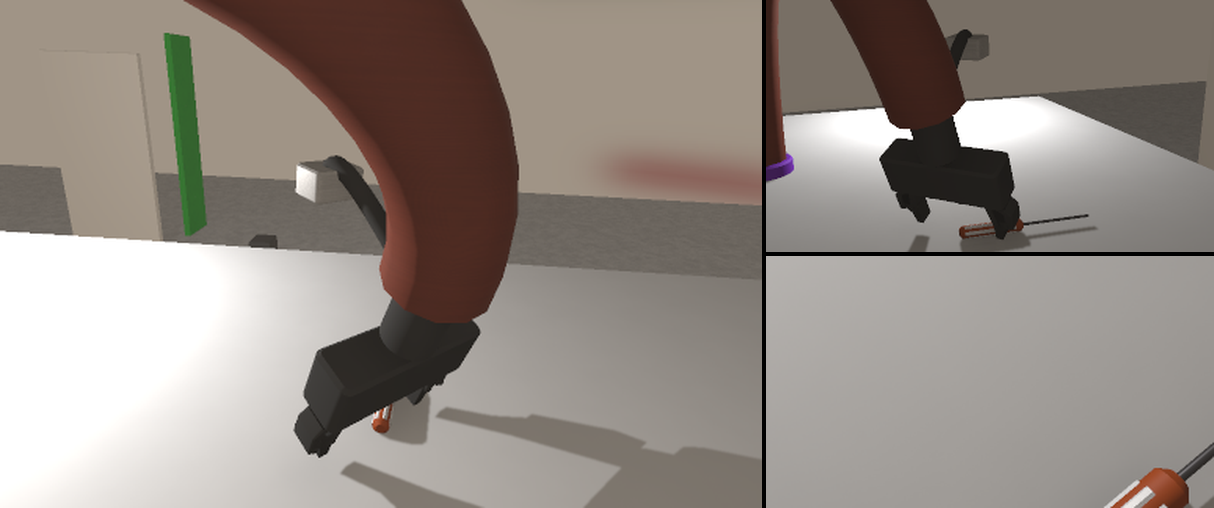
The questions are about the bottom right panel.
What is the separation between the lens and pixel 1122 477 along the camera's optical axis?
19.0 centimetres

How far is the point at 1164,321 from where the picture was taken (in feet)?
0.646

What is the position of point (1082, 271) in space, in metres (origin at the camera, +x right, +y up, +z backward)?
(0.031, 0.037, -0.198)

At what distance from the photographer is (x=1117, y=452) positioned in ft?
0.625

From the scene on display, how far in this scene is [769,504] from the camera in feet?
0.597

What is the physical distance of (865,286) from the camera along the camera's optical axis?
19.3 cm

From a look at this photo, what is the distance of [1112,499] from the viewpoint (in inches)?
7.43

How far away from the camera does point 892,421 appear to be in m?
0.188

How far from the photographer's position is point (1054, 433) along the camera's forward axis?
0.624 ft

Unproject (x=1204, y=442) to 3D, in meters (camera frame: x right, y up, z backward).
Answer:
(0.069, -0.020, -0.193)

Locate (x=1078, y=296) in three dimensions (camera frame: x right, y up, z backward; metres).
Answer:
(0.029, 0.028, -0.196)

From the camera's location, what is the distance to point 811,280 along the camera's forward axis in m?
0.192
